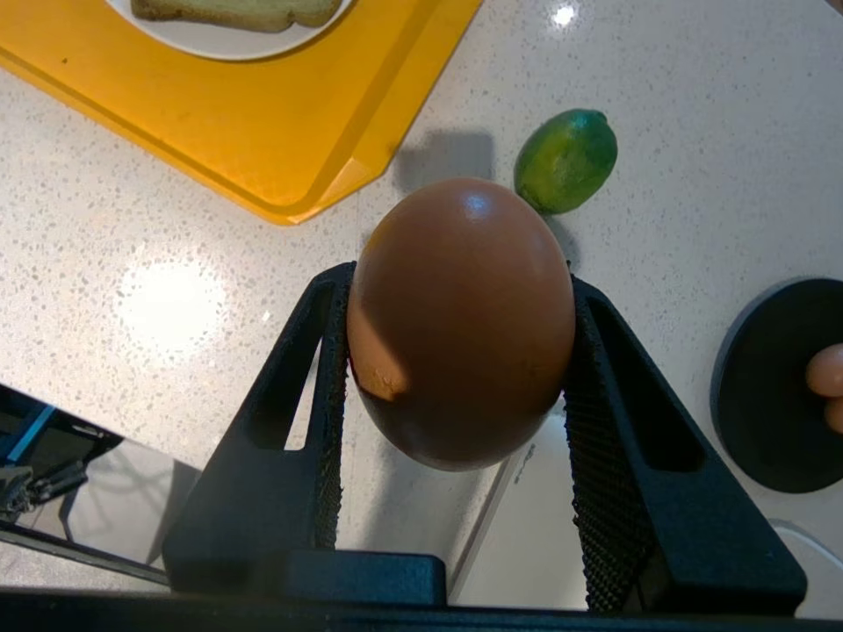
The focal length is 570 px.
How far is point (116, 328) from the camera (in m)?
0.408
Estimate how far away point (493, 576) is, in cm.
46.7
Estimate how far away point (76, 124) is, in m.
0.388
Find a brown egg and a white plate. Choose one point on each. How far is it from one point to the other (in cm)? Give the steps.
Brown egg: at (841, 367), depth ≈ 49.3 cm
White plate: at (217, 42), depth ≈ 39.0 cm
Gap across the image ≈ 56.8 cm
Depth gap = 49.3 - 39.0 = 10.3 cm
Distance = √(gap across the image² + depth gap²) = √(56.8² + 10.3²) = 57.7 cm
